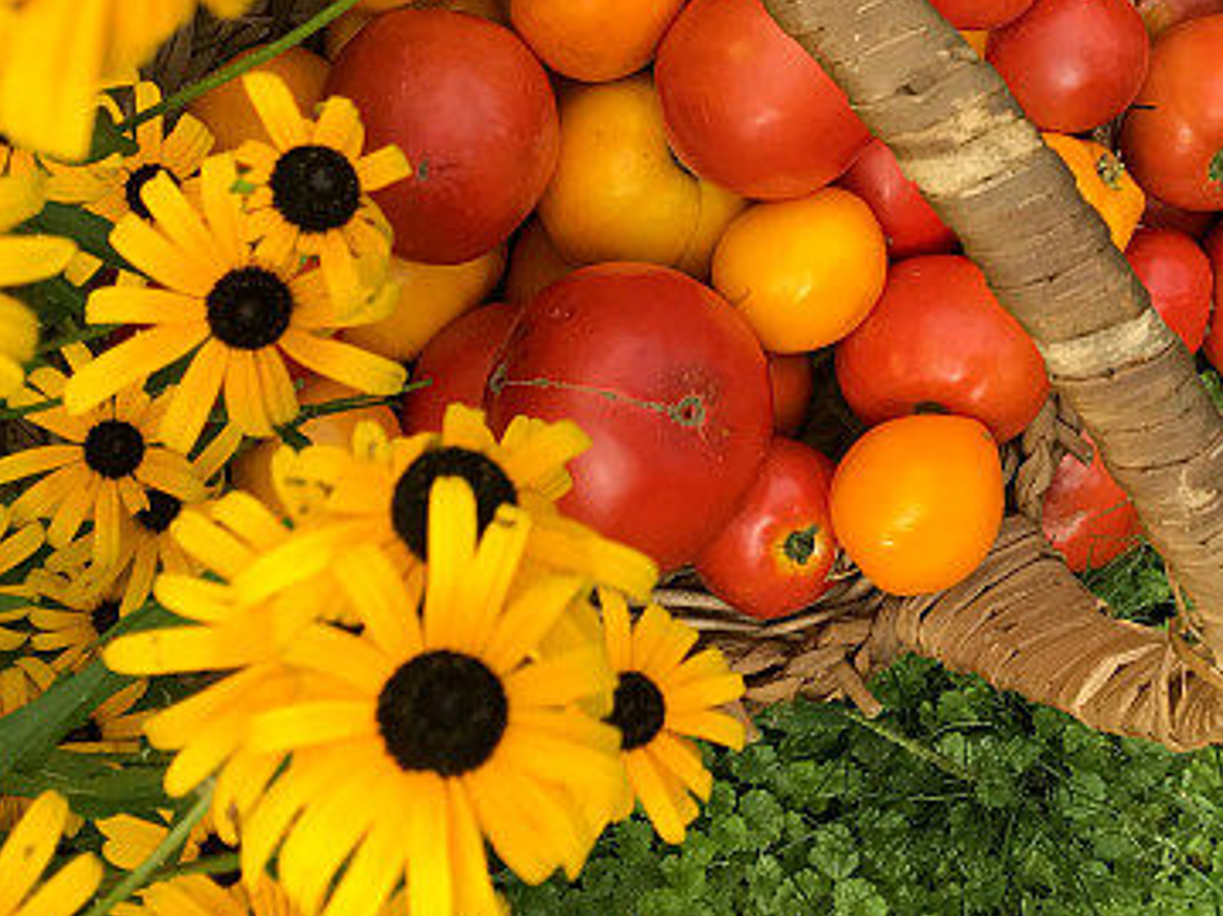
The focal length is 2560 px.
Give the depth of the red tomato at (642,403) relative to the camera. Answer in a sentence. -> I'd estimate 71.6 cm.
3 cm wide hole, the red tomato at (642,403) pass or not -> No.
